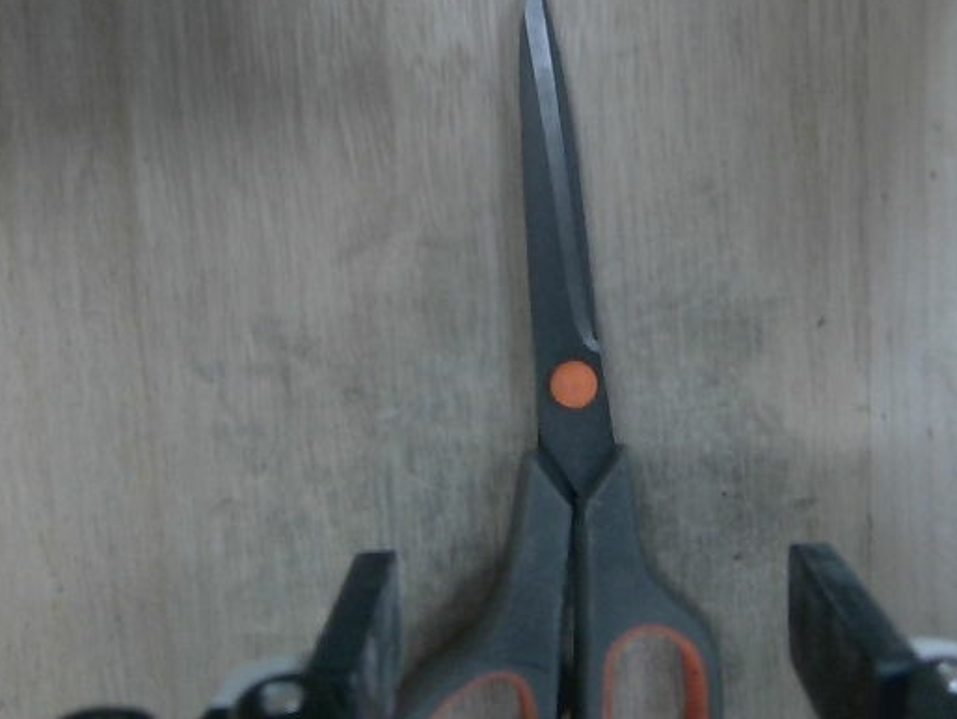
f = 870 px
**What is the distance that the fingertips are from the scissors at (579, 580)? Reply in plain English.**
The scissors at (579, 580) lies roughly 2.6 cm from the fingertips.

